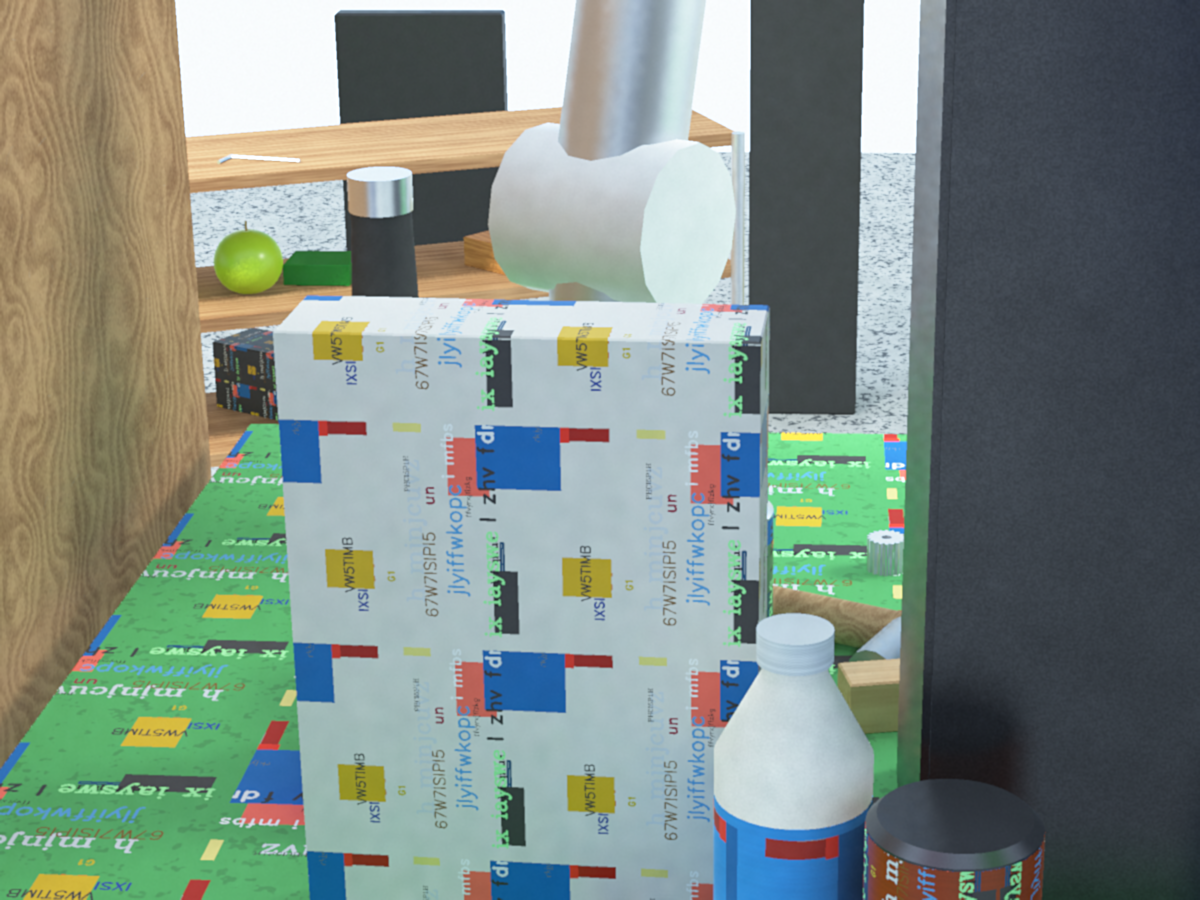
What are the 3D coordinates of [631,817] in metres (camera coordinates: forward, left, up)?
(0.975, -0.013, -0.154)

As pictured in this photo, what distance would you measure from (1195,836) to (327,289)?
157.6 centimetres

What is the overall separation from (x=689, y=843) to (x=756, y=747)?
0.10 meters

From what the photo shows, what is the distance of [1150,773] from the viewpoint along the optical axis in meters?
0.90

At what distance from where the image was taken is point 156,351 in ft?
5.13

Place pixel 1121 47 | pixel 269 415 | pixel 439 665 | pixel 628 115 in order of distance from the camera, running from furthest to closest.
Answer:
pixel 269 415
pixel 628 115
pixel 439 665
pixel 1121 47

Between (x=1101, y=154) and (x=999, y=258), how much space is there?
0.168 feet

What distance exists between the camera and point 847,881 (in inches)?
35.72

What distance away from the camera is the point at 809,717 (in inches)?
35.07

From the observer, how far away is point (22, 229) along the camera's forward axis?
1297 millimetres

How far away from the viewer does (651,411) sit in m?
0.91

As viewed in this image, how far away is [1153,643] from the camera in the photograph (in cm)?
88.2

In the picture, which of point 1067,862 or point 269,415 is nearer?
point 1067,862

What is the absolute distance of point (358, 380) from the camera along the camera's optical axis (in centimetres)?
92.5

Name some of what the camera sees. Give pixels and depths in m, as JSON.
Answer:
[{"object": "gear", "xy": [885, 553], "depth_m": 1.389}]

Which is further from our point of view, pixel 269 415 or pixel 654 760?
pixel 269 415

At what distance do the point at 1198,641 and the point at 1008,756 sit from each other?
0.280 feet

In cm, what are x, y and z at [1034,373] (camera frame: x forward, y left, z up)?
(85.1, -15.9, 2.8)
